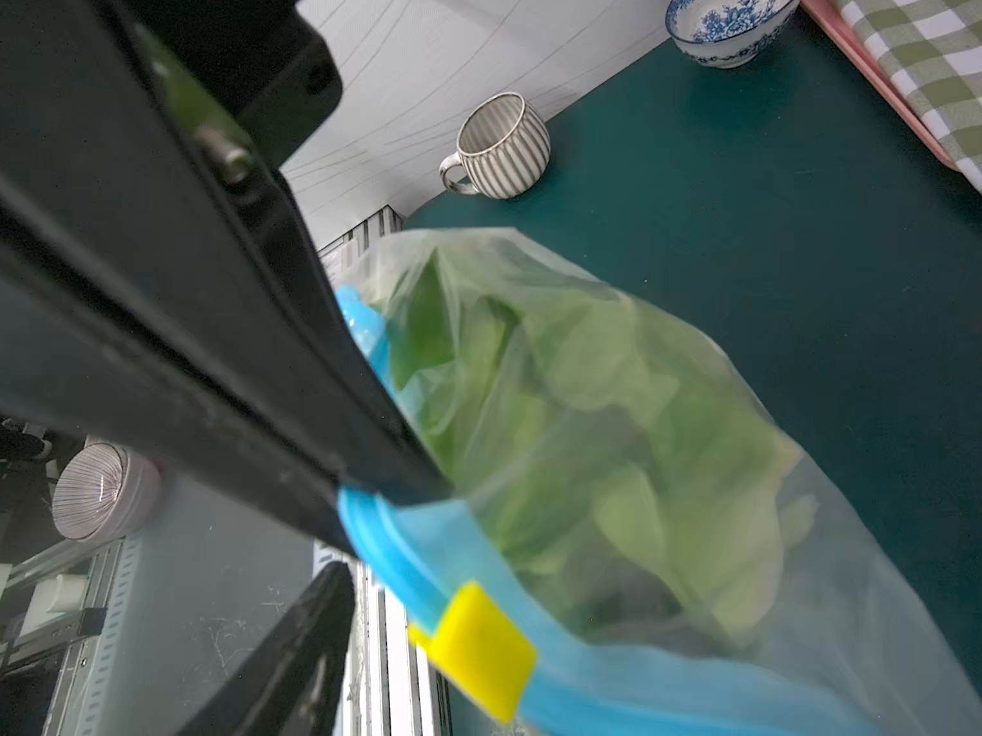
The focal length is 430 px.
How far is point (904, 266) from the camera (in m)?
0.308
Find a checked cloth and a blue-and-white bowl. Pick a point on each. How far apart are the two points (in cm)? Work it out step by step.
Checked cloth: at (968, 33), depth: about 34.3 cm
Blue-and-white bowl: at (732, 6), depth: about 44.4 cm
Offset in the image plane: about 15.9 cm
Depth offset = 44.4 - 34.3 = 10.1 cm
Total distance = sqrt(offset in the image plane^2 + depth offset^2) = sqrt(15.9^2 + 10.1^2) = 18.8 cm
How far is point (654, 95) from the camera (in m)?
0.498
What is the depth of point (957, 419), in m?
0.262
